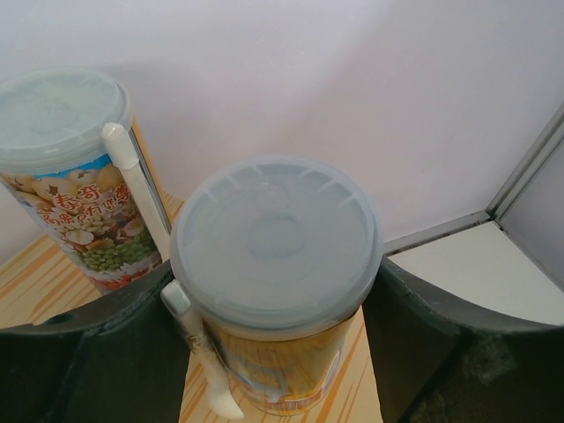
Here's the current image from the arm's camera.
If the image were flipped top-to-bottom, would the blue colourful-labelled can at (83, 204) lie to the right or left of the grey translucent lid at (277, 246)?
Answer: Left.
Flicking between left and right images of a stereo camera here, which would appear to jump more: the blue colourful-labelled can at (83, 204) or the grey translucent lid at (277, 246)?
Answer: The grey translucent lid.
